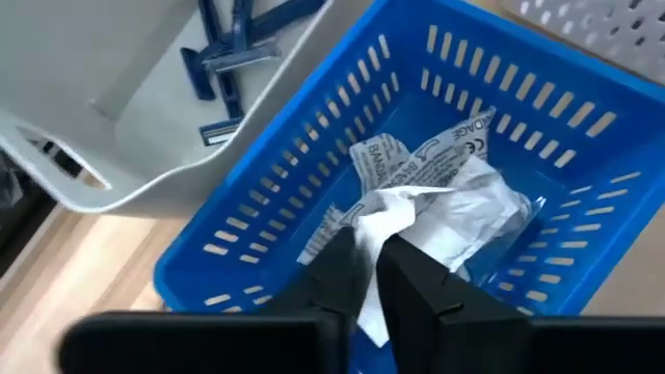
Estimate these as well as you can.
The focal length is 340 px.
**How far should the end effector advance along its axis to be level with the blue tray at column 313, row 203?**
Roughly 6.3 centimetres ahead of the tips.

**How far must I translate sideways so my jaws align with the blue tray at column 313, row 203?**
2.1 centimetres to the left, roughly.

